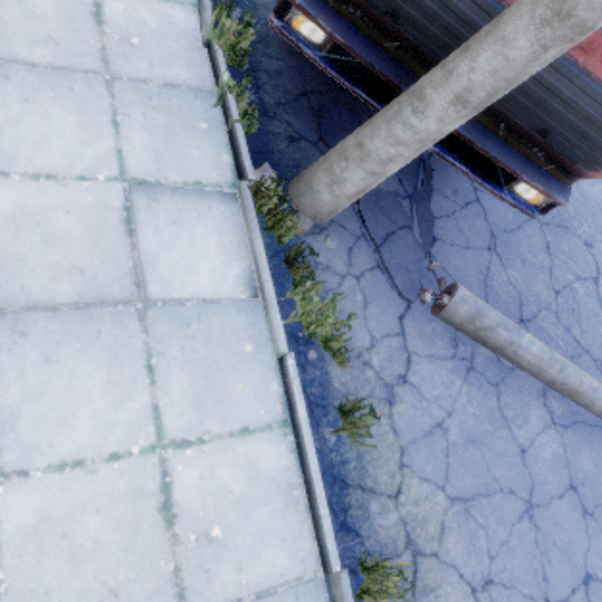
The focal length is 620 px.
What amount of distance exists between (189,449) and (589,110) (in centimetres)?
370

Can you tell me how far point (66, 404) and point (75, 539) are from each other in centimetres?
78

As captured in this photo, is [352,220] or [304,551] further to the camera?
[352,220]

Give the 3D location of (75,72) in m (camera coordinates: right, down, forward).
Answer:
(-1.81, -1.85, 4.77)

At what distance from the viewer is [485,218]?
6.78 meters

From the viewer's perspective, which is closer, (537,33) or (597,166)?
(537,33)

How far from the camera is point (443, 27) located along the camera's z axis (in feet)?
13.6

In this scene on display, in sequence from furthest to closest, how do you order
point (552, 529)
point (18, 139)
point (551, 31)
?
point (552, 529)
point (18, 139)
point (551, 31)

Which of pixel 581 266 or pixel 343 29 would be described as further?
pixel 581 266

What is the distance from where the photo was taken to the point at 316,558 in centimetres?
441

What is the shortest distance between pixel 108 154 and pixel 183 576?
299 cm

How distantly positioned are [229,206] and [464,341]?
2.57 metres

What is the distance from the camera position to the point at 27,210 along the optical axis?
4184mm

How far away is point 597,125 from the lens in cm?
445

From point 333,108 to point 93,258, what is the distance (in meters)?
2.97

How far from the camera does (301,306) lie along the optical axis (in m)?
5.02

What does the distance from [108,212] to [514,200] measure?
3348 millimetres

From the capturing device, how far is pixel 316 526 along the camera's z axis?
445 centimetres

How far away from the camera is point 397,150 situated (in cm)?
436

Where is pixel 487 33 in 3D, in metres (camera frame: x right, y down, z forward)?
(1.11, -1.61, 3.54)

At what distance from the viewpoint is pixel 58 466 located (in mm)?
3786

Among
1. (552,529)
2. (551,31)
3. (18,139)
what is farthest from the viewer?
(552,529)

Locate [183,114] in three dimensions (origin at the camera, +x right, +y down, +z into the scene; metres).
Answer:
(-1.01, -1.63, 5.17)
